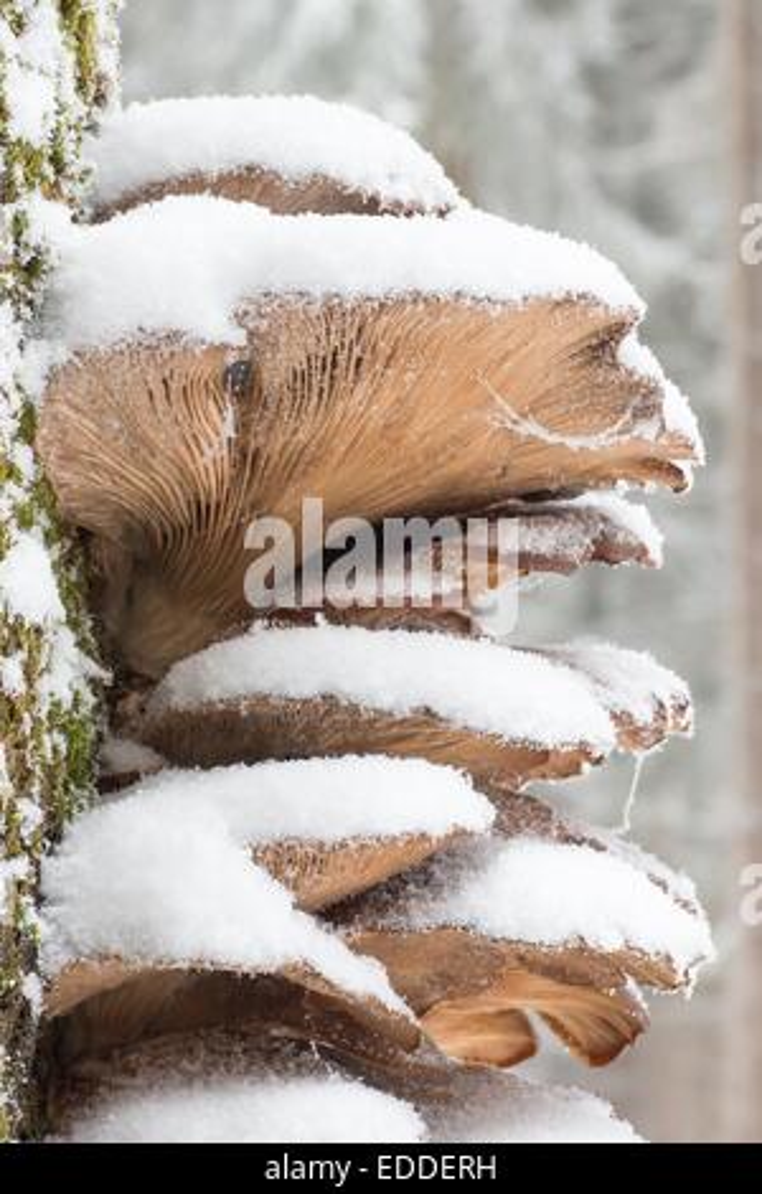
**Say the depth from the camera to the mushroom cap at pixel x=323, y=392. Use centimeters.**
Looks like 56.2 cm.

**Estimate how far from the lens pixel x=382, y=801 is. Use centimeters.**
Roughly 54.5 cm.

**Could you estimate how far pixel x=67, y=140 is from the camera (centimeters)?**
Around 57.9 cm.

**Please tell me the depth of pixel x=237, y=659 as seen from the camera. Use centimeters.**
Estimated at 57.0 cm.

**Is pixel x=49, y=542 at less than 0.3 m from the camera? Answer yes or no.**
no

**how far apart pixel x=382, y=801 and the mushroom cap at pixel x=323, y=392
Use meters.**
Around 0.080 m.

